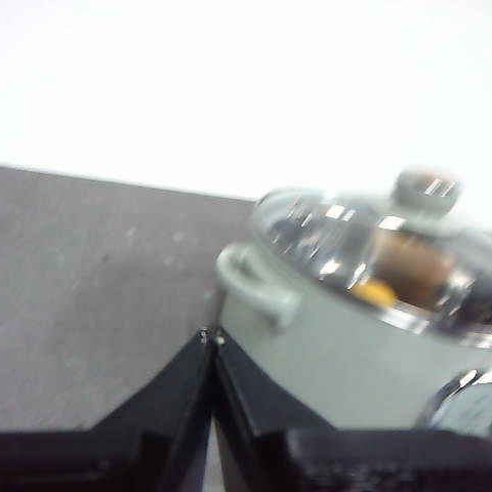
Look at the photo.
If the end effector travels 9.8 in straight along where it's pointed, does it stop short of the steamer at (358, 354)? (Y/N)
N
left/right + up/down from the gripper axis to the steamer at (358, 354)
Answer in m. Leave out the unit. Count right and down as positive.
[+0.089, +0.088]
